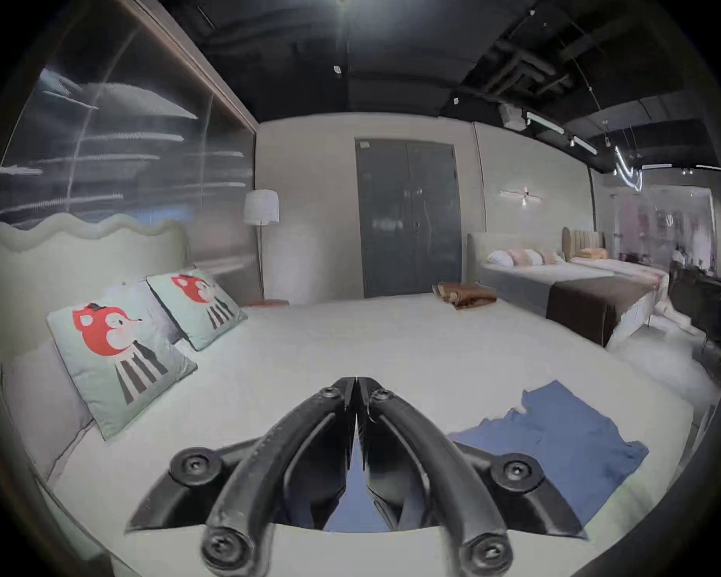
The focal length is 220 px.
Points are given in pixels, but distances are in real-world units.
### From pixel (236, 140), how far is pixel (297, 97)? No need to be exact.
approx. 125 centimeters

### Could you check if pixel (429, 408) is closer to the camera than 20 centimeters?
no

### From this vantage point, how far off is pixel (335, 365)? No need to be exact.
approx. 62 centimeters

